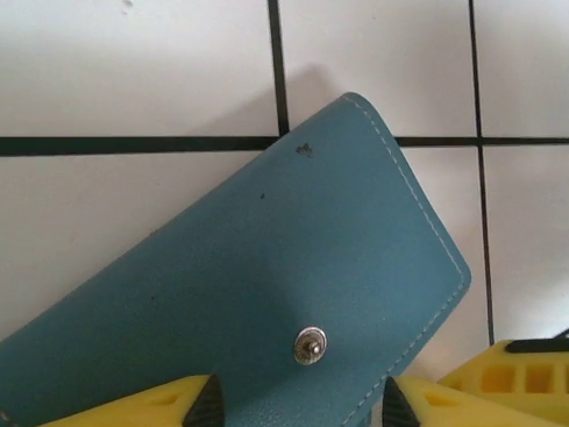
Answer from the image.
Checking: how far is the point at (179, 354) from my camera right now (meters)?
I'd say 0.091 metres.
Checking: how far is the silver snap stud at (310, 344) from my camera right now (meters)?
I'd say 0.104 metres.
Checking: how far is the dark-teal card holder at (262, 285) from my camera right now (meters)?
I'd say 0.100 metres.
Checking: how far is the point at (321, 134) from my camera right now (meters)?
I'd say 0.112 metres.
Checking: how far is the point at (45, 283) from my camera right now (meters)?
I'd say 0.095 metres.
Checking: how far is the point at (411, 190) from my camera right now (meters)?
I'd say 0.124 metres.
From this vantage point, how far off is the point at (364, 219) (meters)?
It's about 0.115 metres away.
